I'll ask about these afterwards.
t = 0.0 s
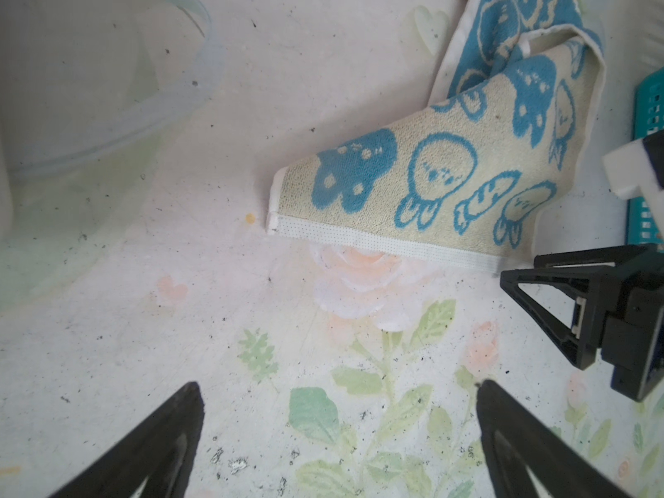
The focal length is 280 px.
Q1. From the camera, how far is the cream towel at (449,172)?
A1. ~7.6 inches

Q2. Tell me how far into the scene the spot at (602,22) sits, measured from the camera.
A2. ~10.9 inches

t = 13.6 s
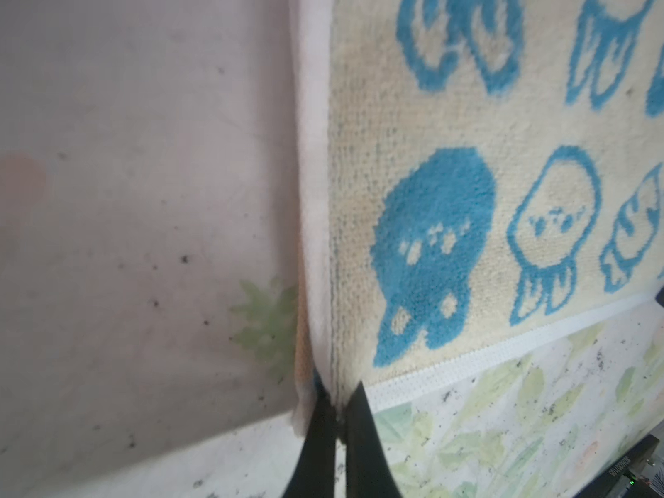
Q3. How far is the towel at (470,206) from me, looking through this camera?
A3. ~3.4 inches

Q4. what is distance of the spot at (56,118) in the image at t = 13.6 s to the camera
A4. ~2.0 inches

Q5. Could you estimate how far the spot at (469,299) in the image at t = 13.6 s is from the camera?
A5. ~4.2 inches

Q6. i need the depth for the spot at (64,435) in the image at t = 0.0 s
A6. ~6.2 inches

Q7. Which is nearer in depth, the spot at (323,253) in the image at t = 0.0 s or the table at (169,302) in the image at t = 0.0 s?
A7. the table at (169,302) in the image at t = 0.0 s

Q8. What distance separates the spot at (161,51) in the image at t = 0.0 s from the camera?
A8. ~6.1 inches

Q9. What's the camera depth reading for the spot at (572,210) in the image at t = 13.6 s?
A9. ~4.3 inches

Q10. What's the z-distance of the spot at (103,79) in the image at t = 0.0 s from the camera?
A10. ~5.9 inches

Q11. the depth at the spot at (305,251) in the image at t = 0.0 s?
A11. ~7.6 inches

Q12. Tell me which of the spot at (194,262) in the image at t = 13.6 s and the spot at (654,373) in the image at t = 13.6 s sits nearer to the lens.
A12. the spot at (194,262) in the image at t = 13.6 s

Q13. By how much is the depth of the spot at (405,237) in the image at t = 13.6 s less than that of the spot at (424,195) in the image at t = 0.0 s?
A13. 4.4 inches

